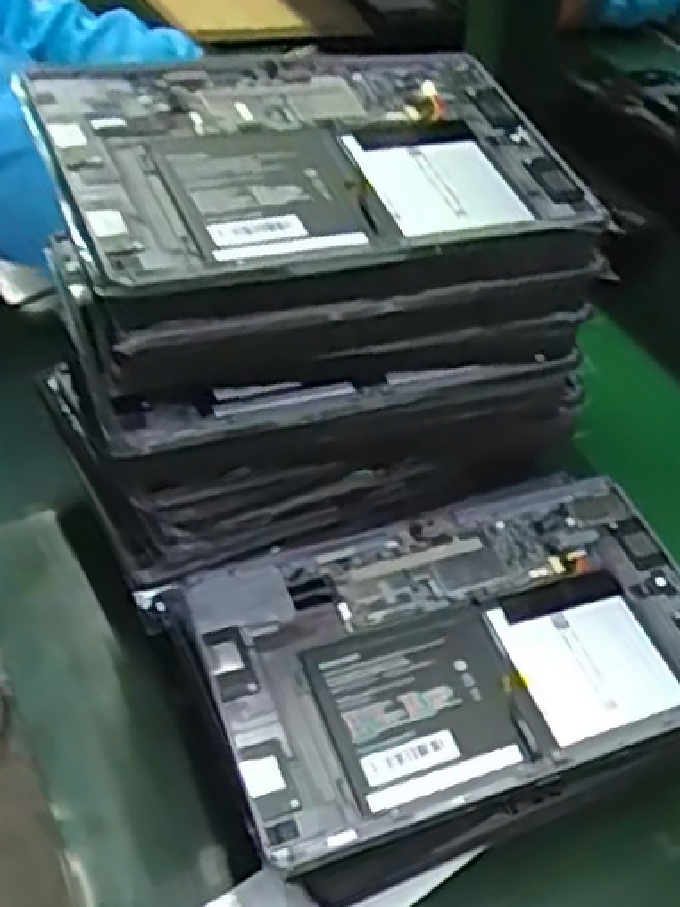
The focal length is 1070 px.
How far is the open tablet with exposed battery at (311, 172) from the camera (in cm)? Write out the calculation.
Edges: (59, 202), (556, 149)
Physical size ≈ 25.5 cm
Size in pixels = √((556 - 59)² + (202 - 149)²) = 500 px
Depth = focal length · physical size / size in pixels = 1070 · 25.5 / 500 = 54.6 cm
